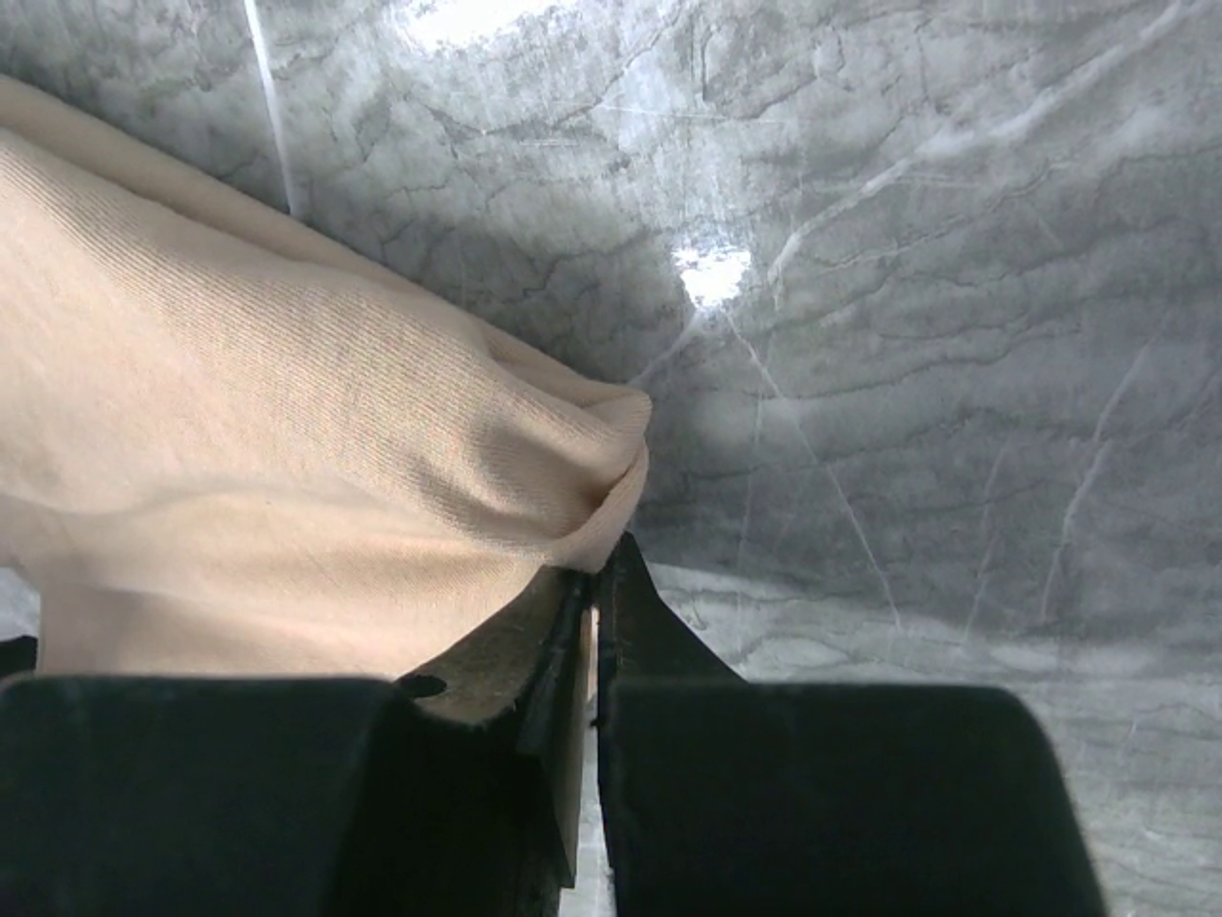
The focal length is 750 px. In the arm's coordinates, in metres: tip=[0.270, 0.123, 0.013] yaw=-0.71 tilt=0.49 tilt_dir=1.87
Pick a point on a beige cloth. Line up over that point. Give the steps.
Beige cloth: at (277, 463)
Going straight down, the gripper lands at: (611, 532)
Gap right in the image ≈ -0.063 m
Gap up in the image ≈ 0.014 m
Image right, in the arm's axes = (cos(yaw), sin(yaw)) = (cos(-0.71), sin(-0.71)) = (0.758, -0.652)
Image up, in the arm's axes = (-sin(yaw), cos(yaw)) = (0.652, 0.758)
Move = gap right × image right + gap up × image up = -0.063 × (0.758, -0.652) + 0.014 × (0.652, 0.758) = (-0.039, 0.052) m
Goal = tip + move = (0.270, 0.123) + (-0.039, 0.052) = (0.231, 0.175) m
Length of the move = √((-0.039)² + 0.052²) = 0.065 m
Lined up already (within 0.02 m)? 0.065 ≥ 0.02, so no
